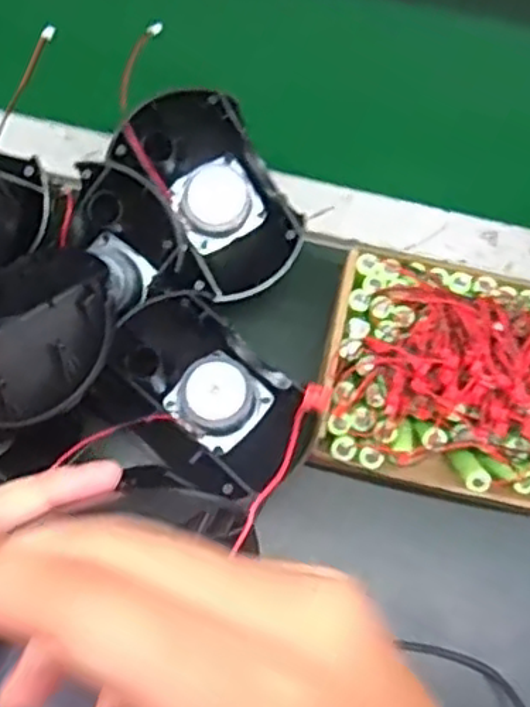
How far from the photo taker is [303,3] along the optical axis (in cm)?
87.0

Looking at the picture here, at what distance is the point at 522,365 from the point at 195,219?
22.0cm

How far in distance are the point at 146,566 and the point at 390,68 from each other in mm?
843

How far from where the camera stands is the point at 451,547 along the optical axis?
50.5cm

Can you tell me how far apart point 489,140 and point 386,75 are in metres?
0.144

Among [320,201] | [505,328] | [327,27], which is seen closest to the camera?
[505,328]

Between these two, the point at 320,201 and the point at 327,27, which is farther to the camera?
the point at 327,27

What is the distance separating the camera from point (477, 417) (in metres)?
0.461

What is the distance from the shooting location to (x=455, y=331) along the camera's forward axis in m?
0.465

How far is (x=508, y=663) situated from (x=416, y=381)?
0.620ft

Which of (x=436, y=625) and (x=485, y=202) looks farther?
(x=485, y=202)

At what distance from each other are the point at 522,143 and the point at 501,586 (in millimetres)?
603

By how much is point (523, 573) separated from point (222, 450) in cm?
20.5

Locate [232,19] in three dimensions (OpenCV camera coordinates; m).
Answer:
(-0.037, -0.374, 0.889)

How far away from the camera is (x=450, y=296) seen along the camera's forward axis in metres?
0.478

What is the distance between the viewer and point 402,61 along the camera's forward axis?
0.887 m

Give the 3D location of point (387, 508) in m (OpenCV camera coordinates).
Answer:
(0.079, 0.100, 0.508)

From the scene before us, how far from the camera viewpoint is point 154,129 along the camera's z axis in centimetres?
49.5

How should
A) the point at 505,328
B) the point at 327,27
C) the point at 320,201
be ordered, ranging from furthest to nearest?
the point at 327,27, the point at 320,201, the point at 505,328

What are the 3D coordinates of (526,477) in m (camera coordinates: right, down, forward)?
(0.153, 0.073, 0.465)

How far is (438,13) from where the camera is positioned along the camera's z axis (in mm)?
862

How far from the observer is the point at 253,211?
0.528m

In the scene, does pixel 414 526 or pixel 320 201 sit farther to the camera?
pixel 320 201
